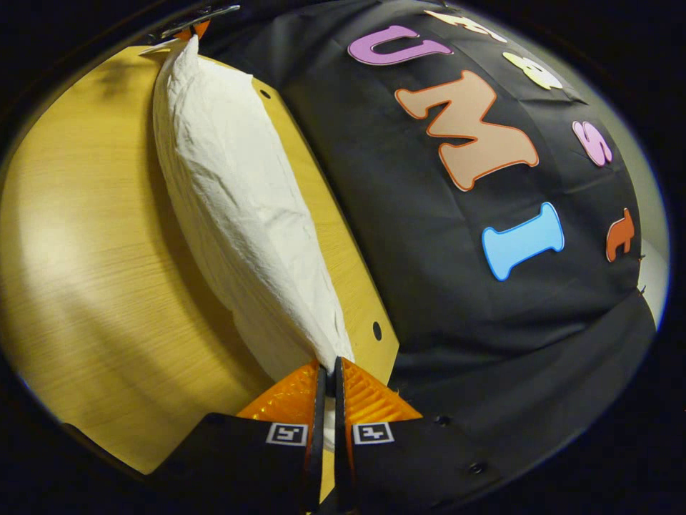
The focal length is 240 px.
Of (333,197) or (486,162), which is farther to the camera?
(333,197)

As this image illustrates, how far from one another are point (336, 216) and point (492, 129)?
529 millimetres

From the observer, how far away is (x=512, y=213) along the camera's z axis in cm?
47.1

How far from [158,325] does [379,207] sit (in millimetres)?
574

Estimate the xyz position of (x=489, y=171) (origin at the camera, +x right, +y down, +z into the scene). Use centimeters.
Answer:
(37.4, -24.8, 45.3)

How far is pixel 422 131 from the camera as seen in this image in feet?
1.581

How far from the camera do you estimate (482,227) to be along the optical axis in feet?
1.677

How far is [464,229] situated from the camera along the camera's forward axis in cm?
53.1

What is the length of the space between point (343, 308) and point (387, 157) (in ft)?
1.464

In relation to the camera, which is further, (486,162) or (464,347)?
(464,347)

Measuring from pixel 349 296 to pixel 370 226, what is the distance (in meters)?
0.240

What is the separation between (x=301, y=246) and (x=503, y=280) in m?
0.561

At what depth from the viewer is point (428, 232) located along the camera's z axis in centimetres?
57.0

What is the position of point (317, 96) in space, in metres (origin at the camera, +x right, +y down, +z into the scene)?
(-0.069, -0.581, 0.551)

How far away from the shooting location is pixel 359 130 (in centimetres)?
54.4

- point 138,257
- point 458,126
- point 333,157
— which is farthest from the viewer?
point 333,157

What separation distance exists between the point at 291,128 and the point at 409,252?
21.45 inches

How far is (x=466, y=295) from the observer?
585mm

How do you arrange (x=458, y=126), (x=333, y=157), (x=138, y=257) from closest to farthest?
1. (x=138, y=257)
2. (x=458, y=126)
3. (x=333, y=157)

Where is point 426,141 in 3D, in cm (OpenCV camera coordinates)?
(21.9, -33.8, 48.8)

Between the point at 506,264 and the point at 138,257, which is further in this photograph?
the point at 506,264

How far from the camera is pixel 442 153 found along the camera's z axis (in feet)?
1.587

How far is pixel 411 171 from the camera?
533 millimetres
